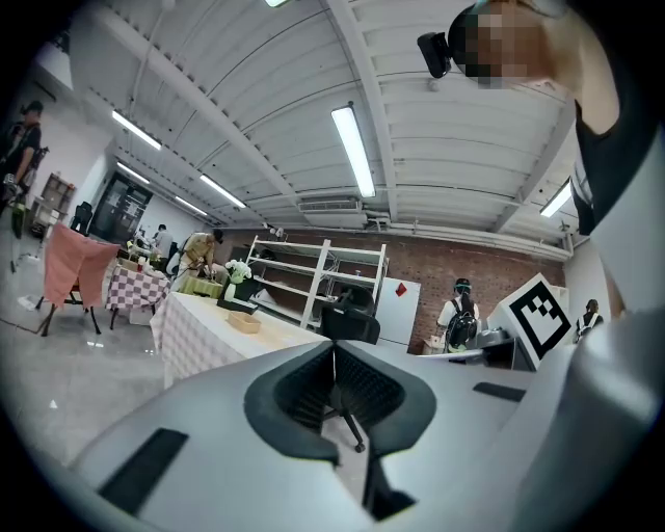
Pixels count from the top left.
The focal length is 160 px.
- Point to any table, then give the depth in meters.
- column 197, row 330, 0.48 meters
